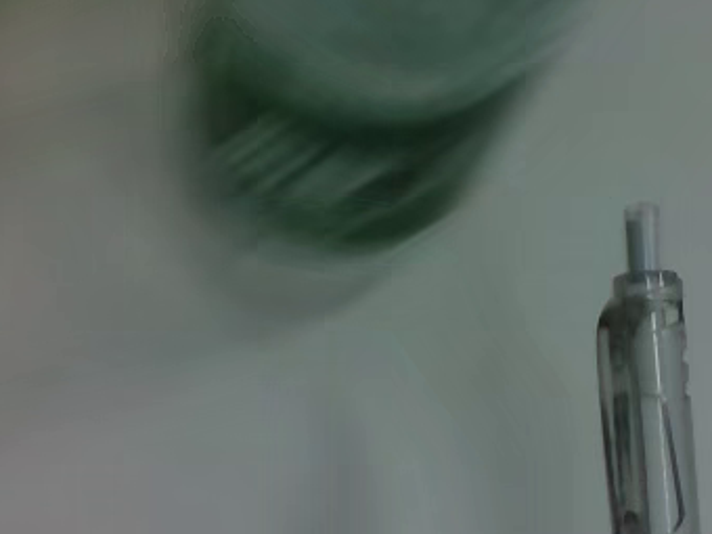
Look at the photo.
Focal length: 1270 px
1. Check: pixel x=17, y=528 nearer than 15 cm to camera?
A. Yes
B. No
B
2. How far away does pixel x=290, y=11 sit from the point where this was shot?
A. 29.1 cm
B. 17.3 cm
B
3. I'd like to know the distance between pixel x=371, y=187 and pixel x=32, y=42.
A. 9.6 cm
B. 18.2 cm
A
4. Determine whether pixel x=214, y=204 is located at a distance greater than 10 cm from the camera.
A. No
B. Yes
B
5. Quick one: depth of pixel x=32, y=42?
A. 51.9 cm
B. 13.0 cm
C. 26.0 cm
C
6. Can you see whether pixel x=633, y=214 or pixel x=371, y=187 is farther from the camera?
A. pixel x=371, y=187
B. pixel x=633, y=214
B
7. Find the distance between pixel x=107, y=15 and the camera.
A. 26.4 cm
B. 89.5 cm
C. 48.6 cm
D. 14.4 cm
A
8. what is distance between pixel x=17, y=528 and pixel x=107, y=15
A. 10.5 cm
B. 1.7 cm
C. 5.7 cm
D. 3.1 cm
A
